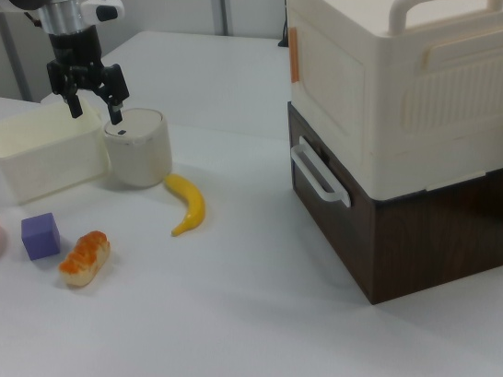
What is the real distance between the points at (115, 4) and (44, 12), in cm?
10.7
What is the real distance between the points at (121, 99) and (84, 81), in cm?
6.8
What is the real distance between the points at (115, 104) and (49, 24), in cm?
16.3
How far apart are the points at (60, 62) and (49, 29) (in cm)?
5.7
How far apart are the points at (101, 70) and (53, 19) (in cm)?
10.8
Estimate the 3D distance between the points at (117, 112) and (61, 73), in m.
0.124
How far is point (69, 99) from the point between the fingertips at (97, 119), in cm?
6.0
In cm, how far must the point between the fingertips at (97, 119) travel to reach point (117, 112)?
6.1
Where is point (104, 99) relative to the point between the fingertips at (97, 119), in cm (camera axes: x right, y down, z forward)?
2.3, -2.9, -5.5
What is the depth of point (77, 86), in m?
0.942
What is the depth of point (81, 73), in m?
0.921
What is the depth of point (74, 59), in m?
0.882
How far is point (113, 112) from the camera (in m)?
0.937
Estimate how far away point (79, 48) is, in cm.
87.6
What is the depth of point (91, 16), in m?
0.858
